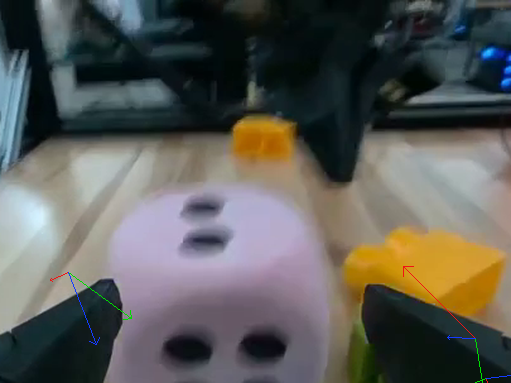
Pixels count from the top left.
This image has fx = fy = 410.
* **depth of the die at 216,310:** 5 inches
